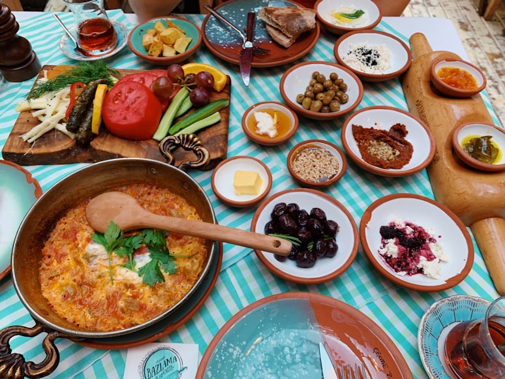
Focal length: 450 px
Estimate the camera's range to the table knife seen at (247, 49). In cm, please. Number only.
76.0
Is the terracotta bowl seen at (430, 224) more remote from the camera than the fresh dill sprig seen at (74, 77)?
No
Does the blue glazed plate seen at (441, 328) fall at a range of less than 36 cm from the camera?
No
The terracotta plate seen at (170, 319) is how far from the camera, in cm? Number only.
48.2
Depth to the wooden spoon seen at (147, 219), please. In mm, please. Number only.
520
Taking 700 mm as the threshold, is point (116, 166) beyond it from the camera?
No
